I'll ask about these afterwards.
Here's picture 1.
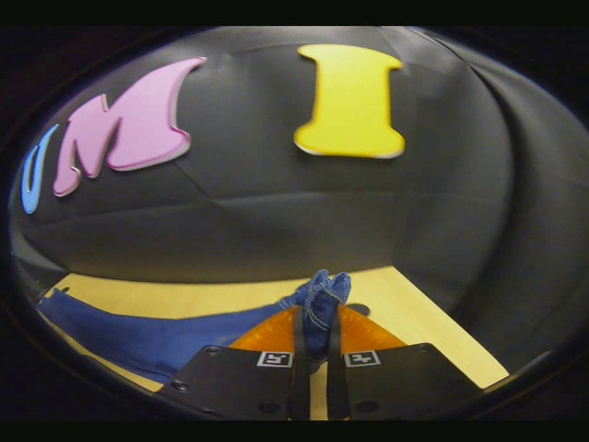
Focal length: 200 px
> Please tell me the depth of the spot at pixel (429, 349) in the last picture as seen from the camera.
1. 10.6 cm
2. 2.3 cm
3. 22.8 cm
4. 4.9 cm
4
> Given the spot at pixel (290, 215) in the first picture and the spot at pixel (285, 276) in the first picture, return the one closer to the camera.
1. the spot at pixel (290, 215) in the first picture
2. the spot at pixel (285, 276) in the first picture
1
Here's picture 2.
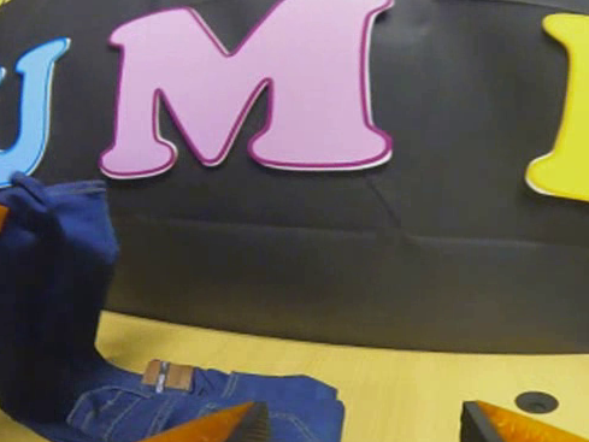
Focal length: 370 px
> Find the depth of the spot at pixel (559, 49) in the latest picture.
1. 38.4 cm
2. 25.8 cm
2
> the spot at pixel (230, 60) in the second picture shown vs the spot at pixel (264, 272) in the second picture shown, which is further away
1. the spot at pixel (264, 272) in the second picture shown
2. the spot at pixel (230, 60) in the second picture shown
1
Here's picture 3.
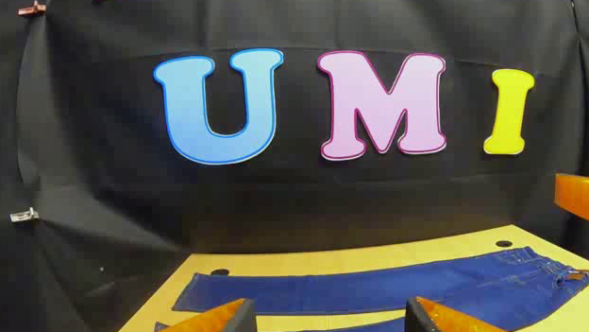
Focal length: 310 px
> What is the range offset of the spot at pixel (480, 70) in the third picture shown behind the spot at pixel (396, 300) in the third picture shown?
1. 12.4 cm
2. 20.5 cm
1
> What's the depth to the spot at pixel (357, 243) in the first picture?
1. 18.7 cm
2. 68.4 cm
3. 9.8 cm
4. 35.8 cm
4
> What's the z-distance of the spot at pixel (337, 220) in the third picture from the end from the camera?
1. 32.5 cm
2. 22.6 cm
1
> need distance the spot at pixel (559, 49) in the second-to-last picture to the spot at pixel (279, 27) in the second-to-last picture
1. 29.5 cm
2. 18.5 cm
1
